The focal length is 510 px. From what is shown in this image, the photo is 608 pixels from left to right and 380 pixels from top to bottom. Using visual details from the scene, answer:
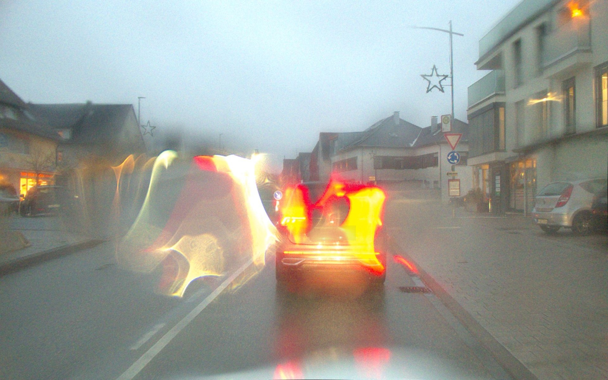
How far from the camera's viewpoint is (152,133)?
135 ft

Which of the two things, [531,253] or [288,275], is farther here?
[531,253]

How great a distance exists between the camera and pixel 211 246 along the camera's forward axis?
13.3 metres

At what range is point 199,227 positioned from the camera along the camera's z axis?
18843 millimetres

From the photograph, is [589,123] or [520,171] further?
[520,171]

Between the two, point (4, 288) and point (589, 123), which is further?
point (589, 123)

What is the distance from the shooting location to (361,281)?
7.55m

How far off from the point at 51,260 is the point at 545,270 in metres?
9.55

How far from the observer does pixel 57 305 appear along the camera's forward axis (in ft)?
21.9

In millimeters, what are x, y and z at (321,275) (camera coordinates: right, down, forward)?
(179, 1240, 7534)

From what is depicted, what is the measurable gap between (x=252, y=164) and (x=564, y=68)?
48.2ft

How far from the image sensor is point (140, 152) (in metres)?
72.6

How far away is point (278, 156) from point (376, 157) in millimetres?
45368

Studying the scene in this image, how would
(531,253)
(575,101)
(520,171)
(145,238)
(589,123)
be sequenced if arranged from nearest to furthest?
(531,253) < (145,238) < (589,123) < (575,101) < (520,171)

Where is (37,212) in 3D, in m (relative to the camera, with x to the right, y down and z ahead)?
(-12.32, 1.10, 23.21)

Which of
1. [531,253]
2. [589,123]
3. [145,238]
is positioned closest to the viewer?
[531,253]

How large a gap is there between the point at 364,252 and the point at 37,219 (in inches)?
810

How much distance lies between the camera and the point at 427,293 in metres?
7.68

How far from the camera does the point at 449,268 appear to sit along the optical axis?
9688 mm

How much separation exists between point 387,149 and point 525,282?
2471 inches

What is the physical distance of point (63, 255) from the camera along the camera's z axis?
11.3 metres

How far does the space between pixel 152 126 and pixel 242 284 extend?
117ft

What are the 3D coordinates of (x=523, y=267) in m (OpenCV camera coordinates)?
(3.88, 1.39, 9.24)
